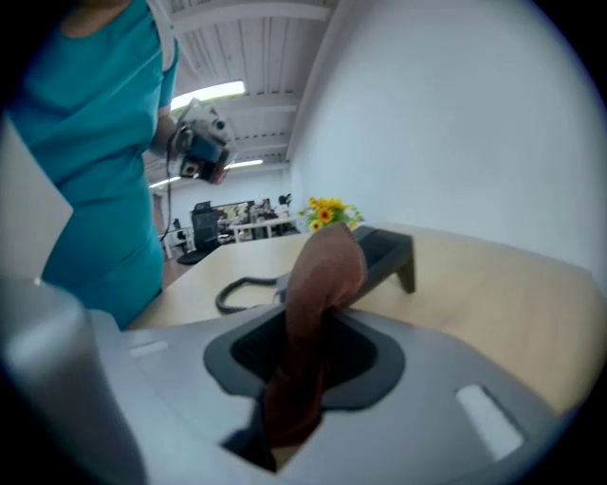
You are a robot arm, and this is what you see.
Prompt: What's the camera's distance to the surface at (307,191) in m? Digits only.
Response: 2.66

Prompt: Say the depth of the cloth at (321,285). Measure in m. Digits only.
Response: 0.09

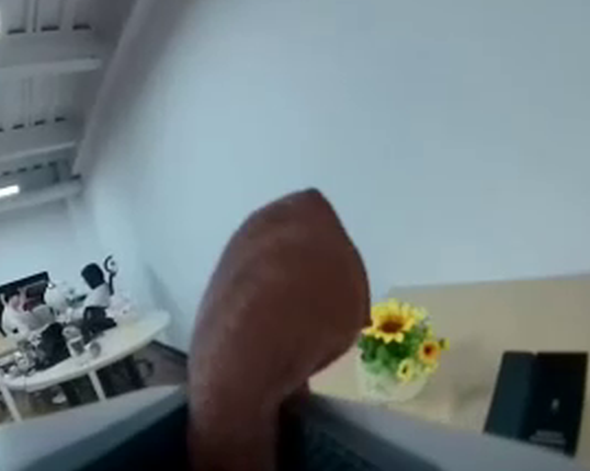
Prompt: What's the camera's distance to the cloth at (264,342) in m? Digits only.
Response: 0.09

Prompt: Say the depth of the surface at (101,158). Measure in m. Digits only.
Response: 2.97

